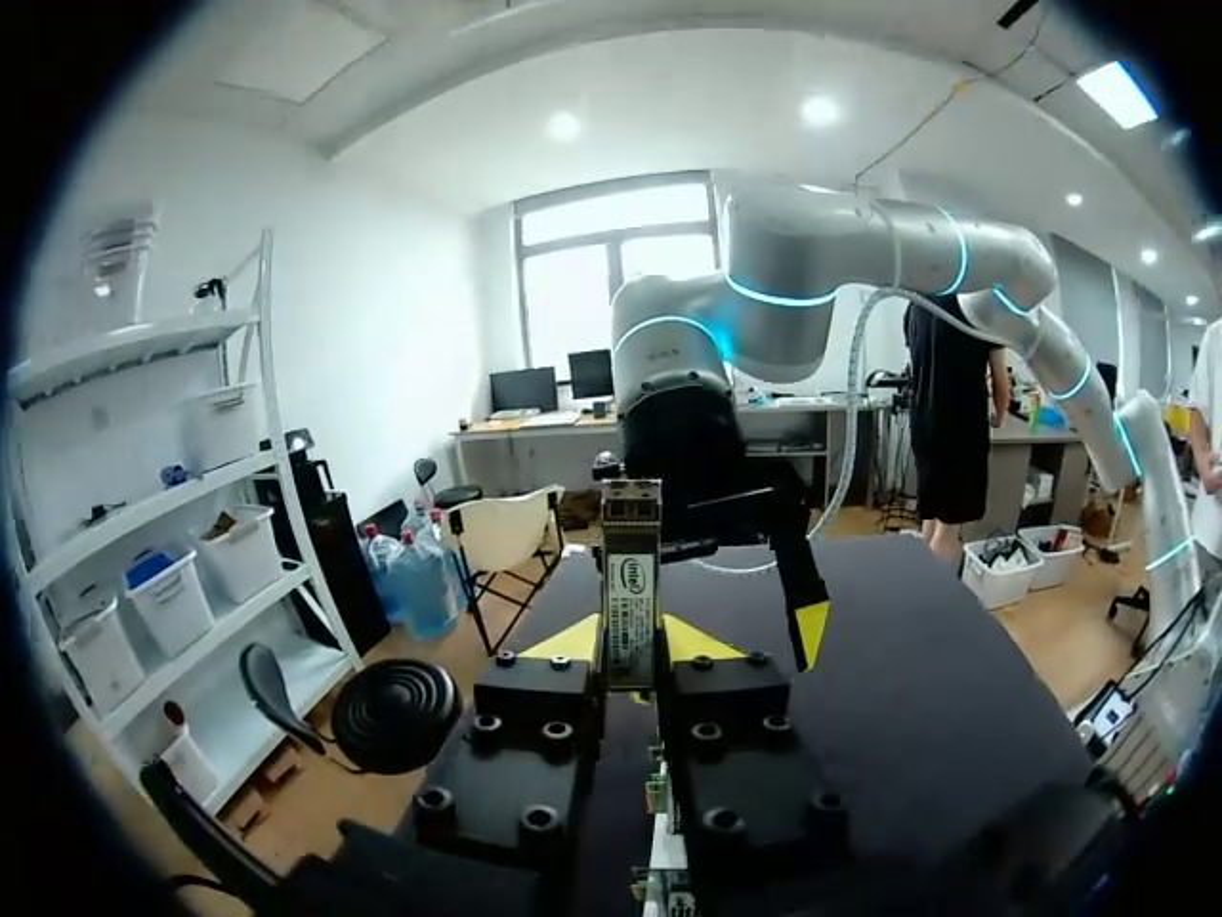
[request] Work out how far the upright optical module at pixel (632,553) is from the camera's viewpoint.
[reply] 10.9 centimetres
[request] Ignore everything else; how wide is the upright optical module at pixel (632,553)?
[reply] 1.6 centimetres
